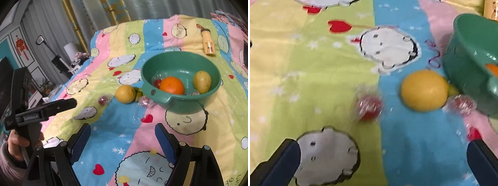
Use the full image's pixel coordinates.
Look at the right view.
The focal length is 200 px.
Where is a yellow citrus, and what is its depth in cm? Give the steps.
Location: (424, 90)
Opposite edges: (399, 90), (449, 90)
Apparent size = 449 - 399 = 50 px
True size: about 6.0 cm
Depth = focal length * true size / apparent size = 200 * 6.0 / 50 = 24.0 cm
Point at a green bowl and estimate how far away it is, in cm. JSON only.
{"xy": [470, 65], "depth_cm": 24.6}
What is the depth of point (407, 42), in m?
0.34
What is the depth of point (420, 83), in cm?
22.8
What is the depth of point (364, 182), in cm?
16.8
